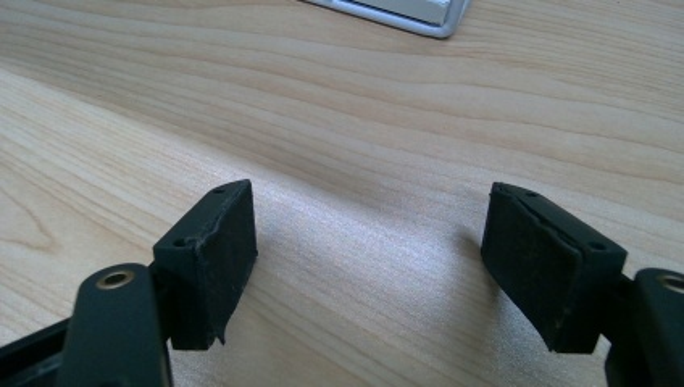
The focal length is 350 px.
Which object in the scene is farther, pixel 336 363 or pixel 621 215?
pixel 621 215

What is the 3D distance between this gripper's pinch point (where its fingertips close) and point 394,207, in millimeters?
8

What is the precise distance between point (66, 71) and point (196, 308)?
0.439ft

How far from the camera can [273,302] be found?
0.099 meters

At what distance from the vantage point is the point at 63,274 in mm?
102

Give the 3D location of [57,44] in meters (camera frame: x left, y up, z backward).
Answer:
(0.121, 0.063, -0.148)

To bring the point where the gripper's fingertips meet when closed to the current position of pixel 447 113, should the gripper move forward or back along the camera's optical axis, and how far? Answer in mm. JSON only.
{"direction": "forward", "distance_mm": 19}

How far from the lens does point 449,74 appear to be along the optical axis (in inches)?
5.55

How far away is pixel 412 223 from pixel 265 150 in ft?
0.184

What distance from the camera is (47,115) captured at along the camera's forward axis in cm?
13.0

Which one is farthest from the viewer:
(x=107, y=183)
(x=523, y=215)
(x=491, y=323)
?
(x=107, y=183)

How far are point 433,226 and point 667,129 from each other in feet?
0.327

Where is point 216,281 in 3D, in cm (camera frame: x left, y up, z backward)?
(2.4, -1.7, -6.8)

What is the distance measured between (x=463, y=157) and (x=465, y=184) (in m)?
0.011

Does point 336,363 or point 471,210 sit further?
point 471,210

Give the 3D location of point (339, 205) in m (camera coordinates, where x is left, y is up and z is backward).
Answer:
(0.001, -0.004, -0.113)

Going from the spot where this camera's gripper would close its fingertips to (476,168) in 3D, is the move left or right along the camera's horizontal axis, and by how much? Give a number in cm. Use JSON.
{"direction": "right", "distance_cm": 3.8}

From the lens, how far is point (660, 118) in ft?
0.431

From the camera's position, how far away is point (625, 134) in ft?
0.419

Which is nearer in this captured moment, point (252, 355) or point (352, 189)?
point (252, 355)

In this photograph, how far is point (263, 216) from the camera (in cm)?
11.1

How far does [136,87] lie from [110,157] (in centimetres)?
3.3

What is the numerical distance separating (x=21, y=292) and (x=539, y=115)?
17.9 centimetres

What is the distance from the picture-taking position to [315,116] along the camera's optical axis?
13.0 cm

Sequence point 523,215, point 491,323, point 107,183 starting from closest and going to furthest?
point 523,215
point 491,323
point 107,183

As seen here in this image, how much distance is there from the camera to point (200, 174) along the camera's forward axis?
11.8 cm

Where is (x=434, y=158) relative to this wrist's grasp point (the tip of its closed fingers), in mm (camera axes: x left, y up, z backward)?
(-24, 18, -9)
